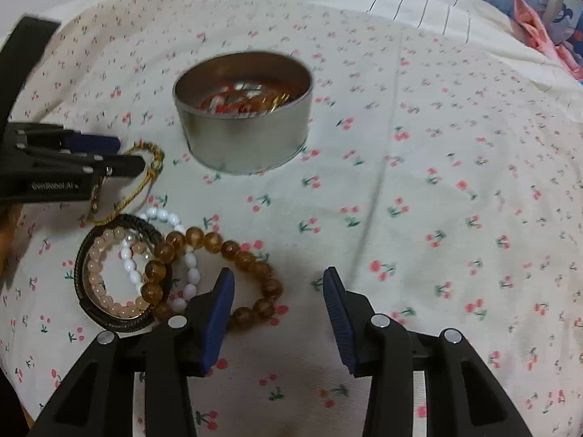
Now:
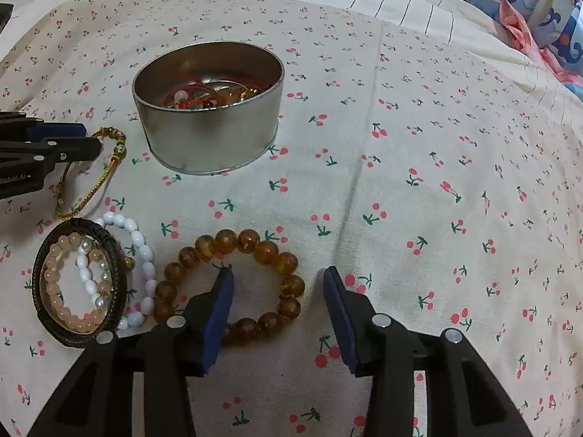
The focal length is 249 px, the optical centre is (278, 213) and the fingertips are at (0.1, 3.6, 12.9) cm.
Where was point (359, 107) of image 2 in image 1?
[383, 111]
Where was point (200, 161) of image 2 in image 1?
[238, 162]
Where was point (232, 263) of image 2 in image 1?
[270, 252]
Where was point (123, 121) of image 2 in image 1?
[162, 127]
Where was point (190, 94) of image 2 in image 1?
[226, 99]
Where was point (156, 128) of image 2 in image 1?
[196, 130]
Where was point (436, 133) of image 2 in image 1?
[454, 134]
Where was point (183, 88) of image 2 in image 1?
[218, 94]
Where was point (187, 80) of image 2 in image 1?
[222, 86]
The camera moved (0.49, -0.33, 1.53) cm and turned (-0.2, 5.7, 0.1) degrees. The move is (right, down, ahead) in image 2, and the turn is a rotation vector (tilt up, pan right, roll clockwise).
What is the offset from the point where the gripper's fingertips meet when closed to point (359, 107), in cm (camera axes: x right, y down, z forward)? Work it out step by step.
Match in image 1: (383, 111)
Lens distortion: too large to triangulate
Estimated depth ≈ 18.0 cm
Right of the camera ≈ 6.5 cm
Down from the camera ≈ -8.6 cm
Offset = (right, down, depth) − fingertips = (6.5, -8.6, 18.0) − (0.1, 3.6, 12.9) = (6.4, -12.2, 5.1) cm
Between the fingers? no
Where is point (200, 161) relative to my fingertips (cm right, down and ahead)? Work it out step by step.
Match in image 1: (238, 162)
Lens distortion: too large to triangulate
Estimated depth ≈ 14.2 cm
Right of the camera ≈ -4.7 cm
Down from the camera ≈ -3.1 cm
Offset = (right, down, depth) − fingertips = (-4.7, -3.1, 14.2) − (0.1, 3.6, 12.9) = (-4.8, -6.7, 1.3) cm
Between the fingers? no
